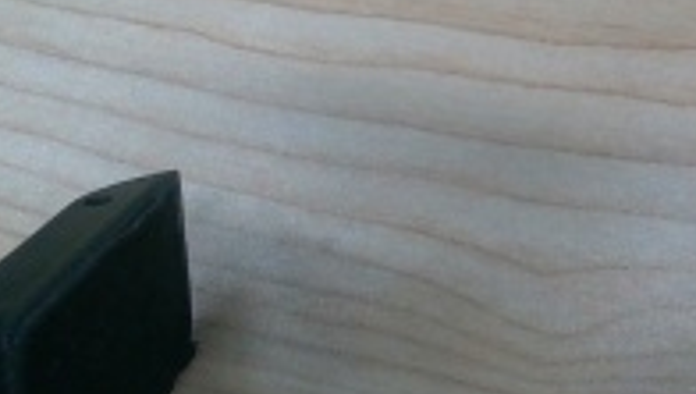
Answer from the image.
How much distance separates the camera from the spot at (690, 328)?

roughly 3.8 inches

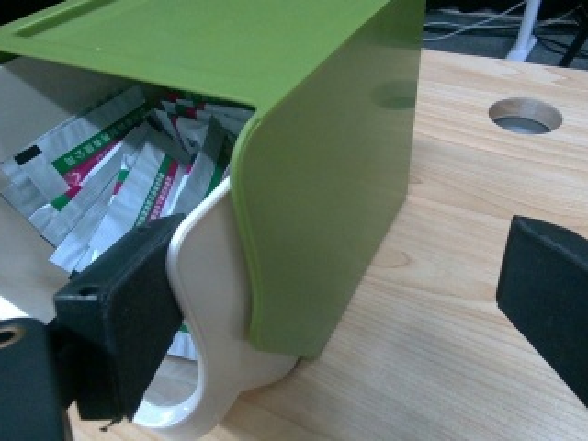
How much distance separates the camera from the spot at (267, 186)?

roughly 3.9 inches

